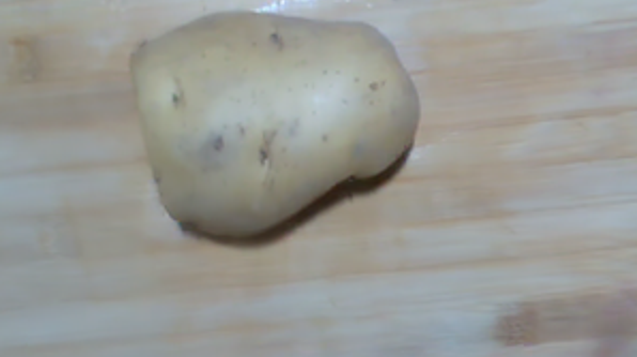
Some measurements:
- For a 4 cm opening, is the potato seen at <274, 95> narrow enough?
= No
